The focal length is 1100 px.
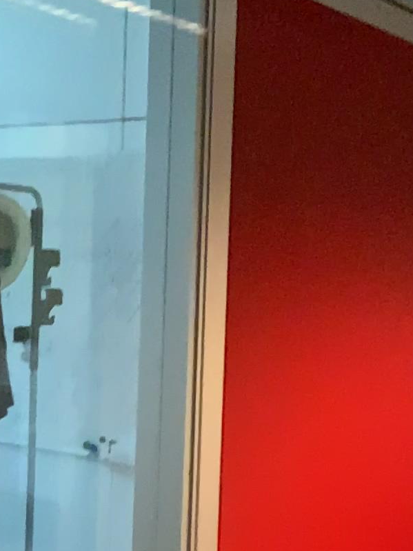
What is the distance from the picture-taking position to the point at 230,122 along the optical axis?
1.51 m

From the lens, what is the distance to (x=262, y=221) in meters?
1.57

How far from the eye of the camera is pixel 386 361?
190 cm

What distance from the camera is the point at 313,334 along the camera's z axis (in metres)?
1.70

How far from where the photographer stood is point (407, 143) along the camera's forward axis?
1.94m

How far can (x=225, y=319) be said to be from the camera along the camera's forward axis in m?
1.51

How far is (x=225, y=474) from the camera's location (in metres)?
1.52

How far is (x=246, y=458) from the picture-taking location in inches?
61.8
